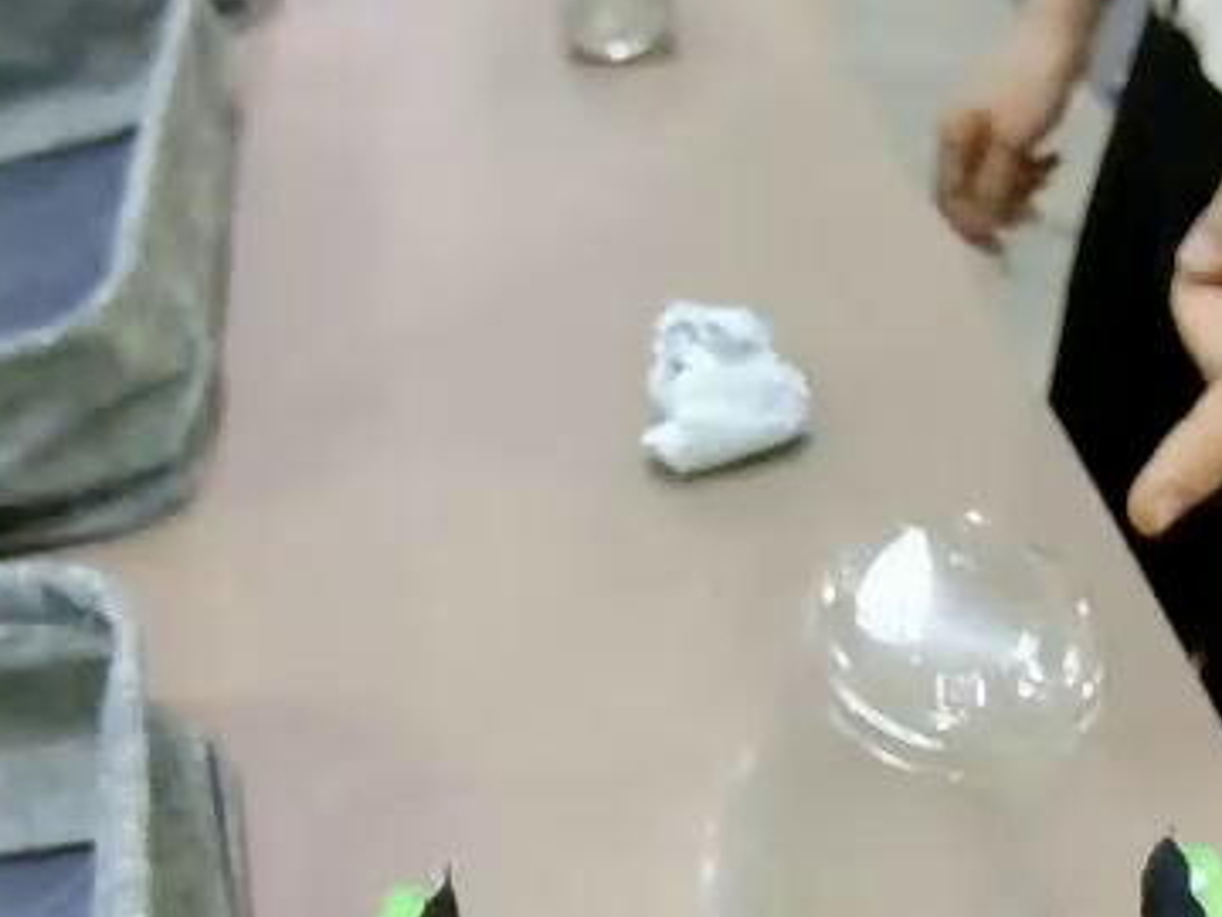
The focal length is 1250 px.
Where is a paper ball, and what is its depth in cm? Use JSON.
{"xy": [724, 385], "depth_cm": 37.4}
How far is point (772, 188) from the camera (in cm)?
49.4
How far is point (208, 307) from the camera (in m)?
0.402
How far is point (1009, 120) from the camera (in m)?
0.675
